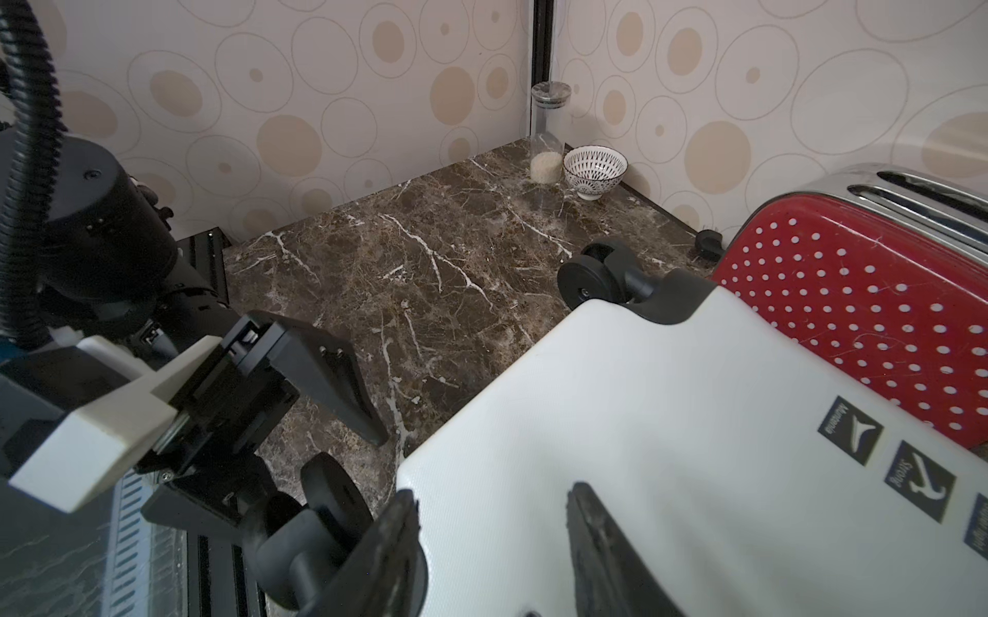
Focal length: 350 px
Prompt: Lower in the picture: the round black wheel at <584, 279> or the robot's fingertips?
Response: the robot's fingertips

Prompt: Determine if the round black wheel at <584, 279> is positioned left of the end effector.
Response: no

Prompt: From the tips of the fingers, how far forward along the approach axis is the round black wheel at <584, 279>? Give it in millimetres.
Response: around 180 mm

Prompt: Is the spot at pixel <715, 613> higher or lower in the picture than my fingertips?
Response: lower

